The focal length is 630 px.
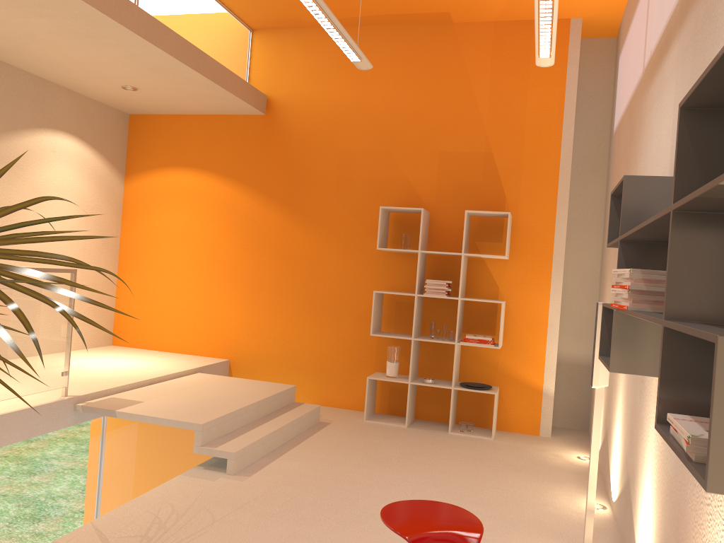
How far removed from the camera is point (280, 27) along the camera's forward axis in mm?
6525

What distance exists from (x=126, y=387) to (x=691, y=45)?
14.5 ft

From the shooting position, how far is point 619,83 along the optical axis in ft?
17.9

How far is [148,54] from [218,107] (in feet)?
5.01

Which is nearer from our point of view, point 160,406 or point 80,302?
point 160,406

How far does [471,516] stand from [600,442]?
2820 mm

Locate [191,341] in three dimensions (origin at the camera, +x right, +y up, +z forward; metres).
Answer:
(-1.84, -0.76, 6.76)

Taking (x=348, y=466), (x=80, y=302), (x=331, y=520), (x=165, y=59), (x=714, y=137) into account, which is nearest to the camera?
(x=714, y=137)

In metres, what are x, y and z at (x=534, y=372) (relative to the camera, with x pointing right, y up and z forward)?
(1.59, -0.94, 5.78)

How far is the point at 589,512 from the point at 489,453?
1788 mm

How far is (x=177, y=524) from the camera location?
325 cm

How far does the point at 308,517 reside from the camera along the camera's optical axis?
3474 millimetres

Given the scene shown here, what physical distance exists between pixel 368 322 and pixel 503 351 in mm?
1325

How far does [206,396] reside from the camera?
16.4 ft

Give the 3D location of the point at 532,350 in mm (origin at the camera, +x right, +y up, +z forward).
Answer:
(1571, -728, 5794)

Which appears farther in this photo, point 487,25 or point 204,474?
point 487,25

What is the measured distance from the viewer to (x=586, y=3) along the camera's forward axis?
17.9 feet

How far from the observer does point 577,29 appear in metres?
5.74

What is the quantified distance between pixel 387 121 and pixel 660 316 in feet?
15.7

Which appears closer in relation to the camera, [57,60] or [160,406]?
[160,406]

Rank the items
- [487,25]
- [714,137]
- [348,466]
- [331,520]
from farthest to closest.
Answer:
[487,25]
[348,466]
[331,520]
[714,137]

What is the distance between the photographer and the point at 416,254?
6108mm

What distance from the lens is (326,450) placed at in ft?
15.7
